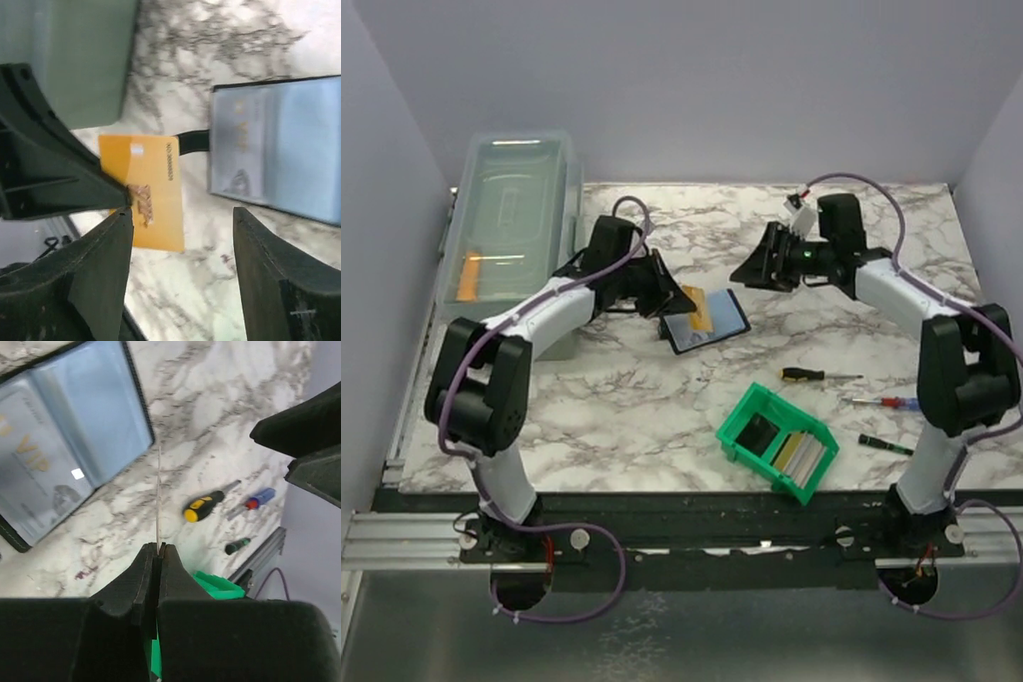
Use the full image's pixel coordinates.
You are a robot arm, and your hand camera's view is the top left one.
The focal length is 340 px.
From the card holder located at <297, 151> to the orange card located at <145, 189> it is 11 centimeters.
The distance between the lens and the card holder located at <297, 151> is 24 centimeters.
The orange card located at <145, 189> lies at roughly 23 centimeters from the camera.
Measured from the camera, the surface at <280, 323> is 6 centimeters away.
